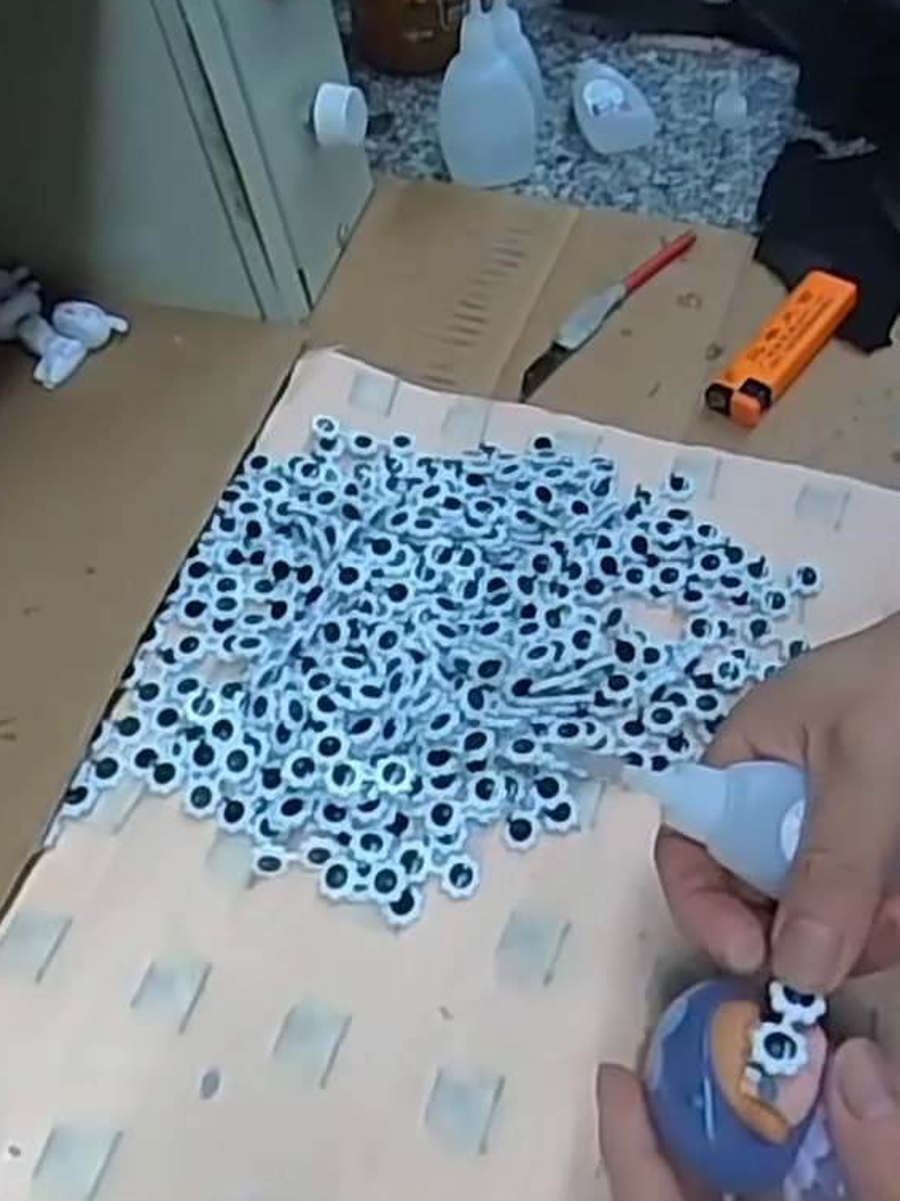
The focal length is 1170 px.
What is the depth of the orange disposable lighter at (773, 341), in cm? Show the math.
Edge pixels: (842, 277), (722, 416)
Physical size ≈ 7.4 cm
Size in the image = √((842 - 722)² + (416 - 277)²) = 184 px
Depth = focal length × physical size / size in the image = 1170 × 7.4 / 184 = 47.1 cm
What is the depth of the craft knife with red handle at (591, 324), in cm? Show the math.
Edge pixels: (519, 395), (693, 230)
Physical size ≈ 10.2 cm
Size in the image = √((693 - 519)² + (395 - 230)²) = 240 px
Depth = focal length × physical size / size in the image = 1170 × 10.2 / 240 = 49.7 cm
